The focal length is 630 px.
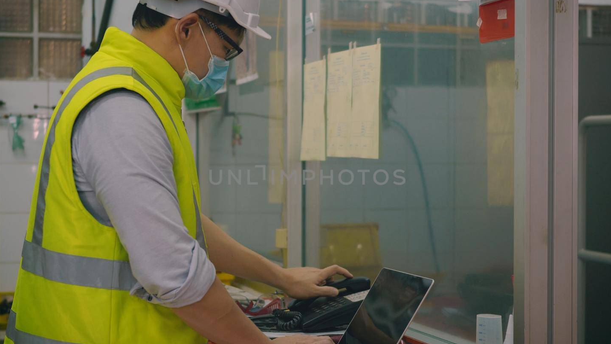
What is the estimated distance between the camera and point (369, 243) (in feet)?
5.90

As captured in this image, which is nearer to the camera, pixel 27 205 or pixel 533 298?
pixel 533 298

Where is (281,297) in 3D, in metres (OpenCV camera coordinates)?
(-0.08, 0.42, 2.09)

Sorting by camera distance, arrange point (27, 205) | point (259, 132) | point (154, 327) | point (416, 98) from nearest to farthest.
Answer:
1. point (154, 327)
2. point (416, 98)
3. point (259, 132)
4. point (27, 205)

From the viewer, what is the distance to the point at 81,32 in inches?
178

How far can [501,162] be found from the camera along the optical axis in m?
1.31

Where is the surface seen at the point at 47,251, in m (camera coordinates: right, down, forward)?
(-0.42, 0.13, 1.04)

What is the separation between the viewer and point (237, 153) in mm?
2694

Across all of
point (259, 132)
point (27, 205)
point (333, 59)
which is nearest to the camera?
point (333, 59)

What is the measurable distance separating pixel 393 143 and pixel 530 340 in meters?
0.68

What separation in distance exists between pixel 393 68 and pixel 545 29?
1.87ft

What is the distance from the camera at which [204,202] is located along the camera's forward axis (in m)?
3.18

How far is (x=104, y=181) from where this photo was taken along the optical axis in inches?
36.8

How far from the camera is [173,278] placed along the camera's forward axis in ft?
3.06

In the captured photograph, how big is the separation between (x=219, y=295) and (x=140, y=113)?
1.03 feet

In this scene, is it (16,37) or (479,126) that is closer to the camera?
(479,126)

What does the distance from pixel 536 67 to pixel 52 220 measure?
0.87 metres

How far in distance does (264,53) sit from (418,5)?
2.84 feet

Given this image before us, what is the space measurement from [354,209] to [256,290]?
2.61 ft

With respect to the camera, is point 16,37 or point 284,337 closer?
point 284,337

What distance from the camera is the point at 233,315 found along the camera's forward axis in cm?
103

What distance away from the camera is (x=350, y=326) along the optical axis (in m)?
1.38

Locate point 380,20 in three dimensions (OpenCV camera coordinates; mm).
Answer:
(204, -414, 1721)
